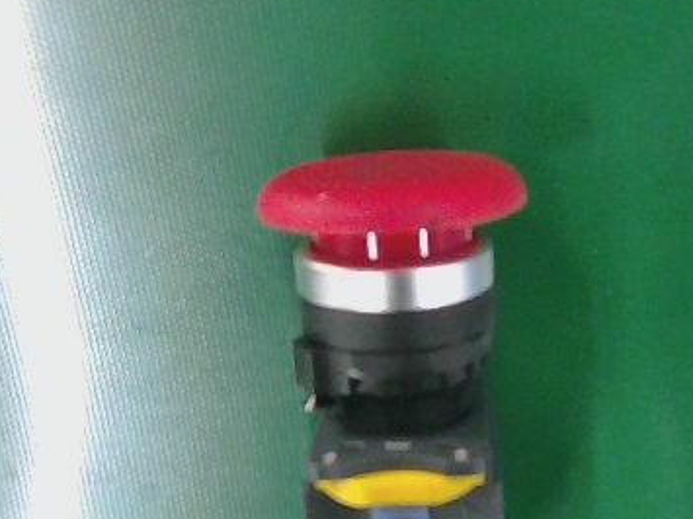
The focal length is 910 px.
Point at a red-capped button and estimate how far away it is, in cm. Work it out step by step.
Position in the image: (401, 205)
Edges: (258, 207), (520, 207)
Size in pixels = 520 - 258 = 262 px
Actual size ≈ 3.8 cm
Depth = focal length * actual size / size in pixels = 910 * 3.8 / 262 = 13.2 cm
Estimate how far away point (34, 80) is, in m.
0.147
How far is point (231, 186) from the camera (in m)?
0.151
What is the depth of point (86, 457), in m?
0.163
